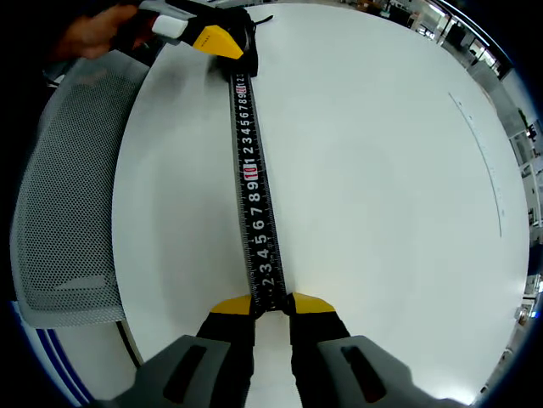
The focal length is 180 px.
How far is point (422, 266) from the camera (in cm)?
12.1
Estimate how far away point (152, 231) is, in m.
0.140
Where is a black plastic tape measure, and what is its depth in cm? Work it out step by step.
Location: (259, 235)
Opposite edges: (238, 195), (269, 189)
Size in the image = √((269 − 238)² + (195 − 189)²) = 32 px
Physical size ≈ 2.2 cm
Depth = focal length × physical size ÷ size in the image = 180 × 2.2 ÷ 32 = 12.4 cm
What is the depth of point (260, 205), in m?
0.124
